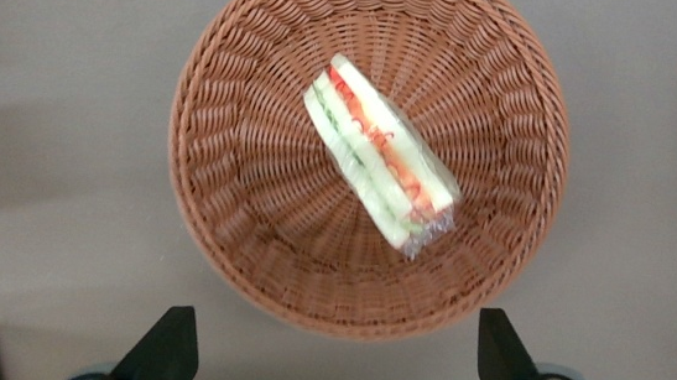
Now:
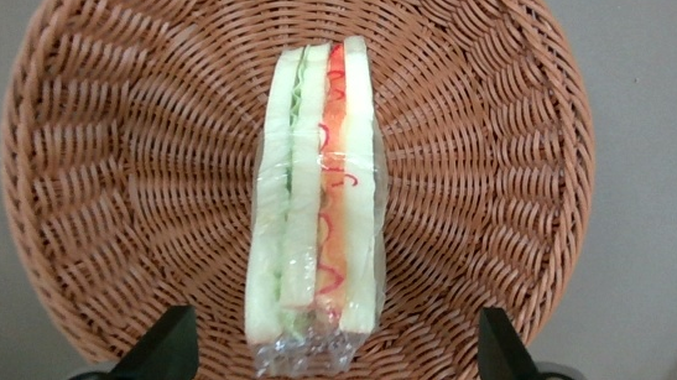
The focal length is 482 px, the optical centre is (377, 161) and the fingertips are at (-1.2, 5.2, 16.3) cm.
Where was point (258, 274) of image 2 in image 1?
[376, 214]
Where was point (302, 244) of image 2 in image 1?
[387, 184]
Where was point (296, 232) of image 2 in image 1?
[380, 181]
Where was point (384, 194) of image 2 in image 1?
[414, 130]
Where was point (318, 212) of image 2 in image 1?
[385, 163]
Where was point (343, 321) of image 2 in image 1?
[435, 205]
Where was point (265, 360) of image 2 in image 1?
[411, 252]
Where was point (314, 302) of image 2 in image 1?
[414, 207]
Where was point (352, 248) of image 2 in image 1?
[413, 167]
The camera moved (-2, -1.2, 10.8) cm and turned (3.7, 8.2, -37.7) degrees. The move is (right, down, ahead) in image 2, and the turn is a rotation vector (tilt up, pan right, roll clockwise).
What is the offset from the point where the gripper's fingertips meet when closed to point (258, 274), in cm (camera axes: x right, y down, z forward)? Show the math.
Same point in image 1: (376, 214)
Lens distortion: small
Without the rotation = (376, 214) rotated by (-3.7, -8.2, 37.7) degrees = (268, 210)
Shift in y = 210 − 274 = -64 px
Pixels from centre = 210 − 161 = 49 px
Depth = (focal length × move down − pixels from centre × move ahead) ÷ shift = (482 × (-1.2) − 49 × 10.8) ÷ (-64) = (-578.4 − 529.2) ÷ (-64) = -1107.6 ÷ (-64) = 17.3 cm
Right of the camera = (x − centre x) × depth ÷ focal length = (258 − 377) × 17.3 ÷ 482 = -4.3 cm
Down from the camera = (y − centre y) × depth ÷ focal length = (274 − 161) × 17.3 ÷ 482 = 4.1 cm
Offset = (right, down, depth) − fingertips = (-4.3, 4.1, 17.3) − (-1.2, 5.2, 16.3) = (-3.1, -1.1, 1.0) cm
Would the fingertips close on that exact spot? maybe
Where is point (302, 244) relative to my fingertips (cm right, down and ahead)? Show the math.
Same point in image 1: (387, 184)
Lens distortion: small
Without the rotation = (387, 184) rotated by (-3.7, -8.2, 37.7) degrees = (296, 193)
Shift in y = 193 − 244 = -51 px
Pixels from centre = 193 − 161 = 32 px
Depth = (focal length × move down − pixels from centre × move ahead) ÷ shift = (482 × (-1.2) − 32 × 10.8) ÷ (-51) = (-578.4 − 345.6) ÷ (-51) = -924 ÷ (-51) = 18.1 cm
Right of the camera = (x − centre x) × depth ÷ focal length = (302 − 377) × 18.1 ÷ 482 = -2.8 cm
Down from the camera = (y − centre y) × depth ÷ focal length = (244 − 161) × 18.1 ÷ 482 = 3.1 cm
Offset = (right, down, depth) − fingertips = (-2.8, 3.1, 18.1) − (-1.2, 5.2, 16.3) = (-1.6, -2.1, 1.8) cm
Would the fingertips close on that exact spot? no
